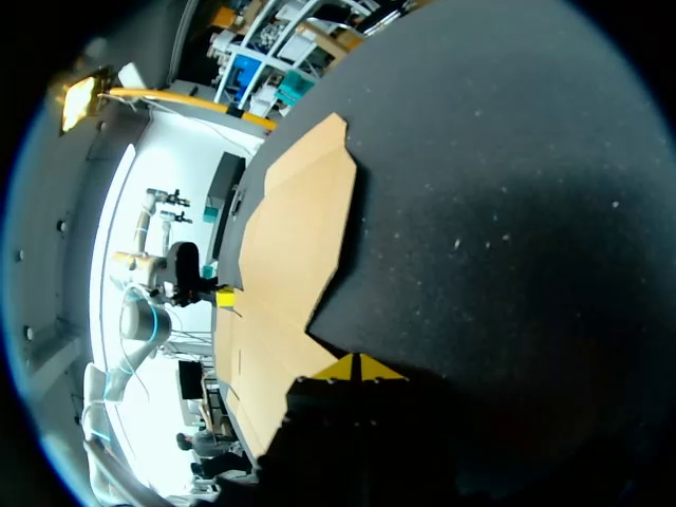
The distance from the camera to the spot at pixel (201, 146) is 92.1 in.
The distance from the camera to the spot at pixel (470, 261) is 2.7 in.
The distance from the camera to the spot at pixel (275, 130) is 16.9 in.
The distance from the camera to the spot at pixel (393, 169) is 4.2 in.
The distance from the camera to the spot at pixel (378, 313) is 3.9 in.
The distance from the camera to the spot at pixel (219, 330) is 12.4 in.
